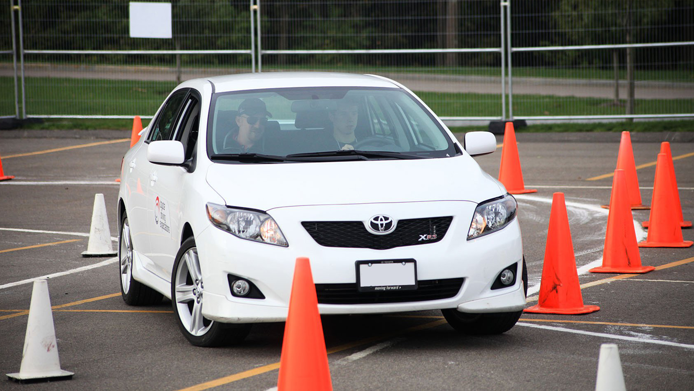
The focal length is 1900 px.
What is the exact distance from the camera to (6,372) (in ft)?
33.7

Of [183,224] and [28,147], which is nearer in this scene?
[183,224]

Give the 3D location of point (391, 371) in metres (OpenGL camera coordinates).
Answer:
(0.23, -0.93, -10.02)

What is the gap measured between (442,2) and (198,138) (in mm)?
26900

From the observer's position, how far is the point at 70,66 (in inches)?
1570

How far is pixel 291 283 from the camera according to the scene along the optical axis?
10.2m

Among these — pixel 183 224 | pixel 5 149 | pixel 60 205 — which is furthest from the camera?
pixel 5 149

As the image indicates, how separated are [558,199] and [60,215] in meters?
10.7

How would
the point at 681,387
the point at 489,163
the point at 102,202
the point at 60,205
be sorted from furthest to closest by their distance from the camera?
the point at 489,163
the point at 60,205
the point at 102,202
the point at 681,387

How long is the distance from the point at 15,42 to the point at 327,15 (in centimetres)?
663

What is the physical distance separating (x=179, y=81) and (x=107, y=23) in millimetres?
2179

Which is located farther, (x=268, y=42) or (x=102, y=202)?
(x=268, y=42)

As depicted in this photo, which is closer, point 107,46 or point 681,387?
point 681,387

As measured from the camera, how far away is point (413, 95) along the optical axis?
13285 millimetres

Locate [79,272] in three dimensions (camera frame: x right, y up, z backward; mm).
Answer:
(-2233, -646, -15833)

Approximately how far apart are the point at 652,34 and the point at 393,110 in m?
25.1

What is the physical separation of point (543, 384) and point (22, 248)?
930cm

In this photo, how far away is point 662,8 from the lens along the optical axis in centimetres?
3763

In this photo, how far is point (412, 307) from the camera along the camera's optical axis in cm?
1037

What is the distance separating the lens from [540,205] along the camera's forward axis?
73.3 ft

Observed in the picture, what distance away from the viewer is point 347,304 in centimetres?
1024

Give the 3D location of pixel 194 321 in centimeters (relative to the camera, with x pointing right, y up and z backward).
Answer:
(-90, -74, -1116)

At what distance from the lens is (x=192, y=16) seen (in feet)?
130
